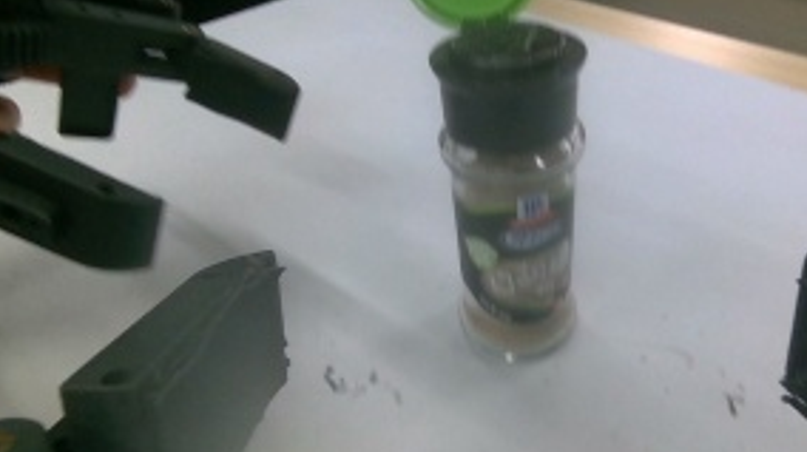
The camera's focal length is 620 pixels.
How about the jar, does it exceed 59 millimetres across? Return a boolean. False
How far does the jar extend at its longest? 106 millimetres.
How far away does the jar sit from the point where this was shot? 153 millimetres.
